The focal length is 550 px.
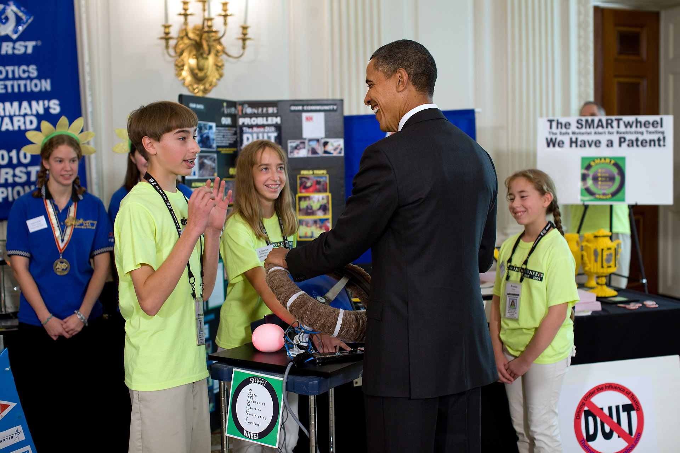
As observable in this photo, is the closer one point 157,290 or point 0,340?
point 157,290

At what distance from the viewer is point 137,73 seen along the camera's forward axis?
437cm

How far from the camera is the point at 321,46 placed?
482 centimetres

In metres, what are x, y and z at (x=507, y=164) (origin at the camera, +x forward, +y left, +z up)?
(4.99, -1.53, 0.57)

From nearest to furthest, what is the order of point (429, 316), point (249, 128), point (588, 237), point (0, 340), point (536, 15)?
point (429, 316) < point (0, 340) < point (588, 237) < point (249, 128) < point (536, 15)

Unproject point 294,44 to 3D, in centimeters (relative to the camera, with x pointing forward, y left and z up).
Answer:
(474, 39, 158)

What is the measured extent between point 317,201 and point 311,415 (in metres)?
2.67

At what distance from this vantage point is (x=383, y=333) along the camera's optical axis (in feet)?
4.92

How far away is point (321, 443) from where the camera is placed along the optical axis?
9.39 ft

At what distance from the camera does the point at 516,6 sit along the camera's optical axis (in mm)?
4980

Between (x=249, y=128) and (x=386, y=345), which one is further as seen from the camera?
(x=249, y=128)

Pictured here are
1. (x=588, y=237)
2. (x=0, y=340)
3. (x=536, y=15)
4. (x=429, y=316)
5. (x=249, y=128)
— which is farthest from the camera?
(x=536, y=15)

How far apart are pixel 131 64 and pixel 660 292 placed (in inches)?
223

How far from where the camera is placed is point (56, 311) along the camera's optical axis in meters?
2.93

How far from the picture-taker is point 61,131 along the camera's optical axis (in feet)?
10.4

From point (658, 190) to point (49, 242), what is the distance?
4256 mm

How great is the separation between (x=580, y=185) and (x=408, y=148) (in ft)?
10.6

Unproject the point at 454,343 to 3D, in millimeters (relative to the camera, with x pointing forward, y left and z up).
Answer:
(1499, -315, -322)

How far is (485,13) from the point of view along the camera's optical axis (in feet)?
16.4

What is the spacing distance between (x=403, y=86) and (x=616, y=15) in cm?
502

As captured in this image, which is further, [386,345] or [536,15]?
[536,15]

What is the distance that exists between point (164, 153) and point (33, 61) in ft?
9.53

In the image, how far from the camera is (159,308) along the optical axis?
1.69 metres
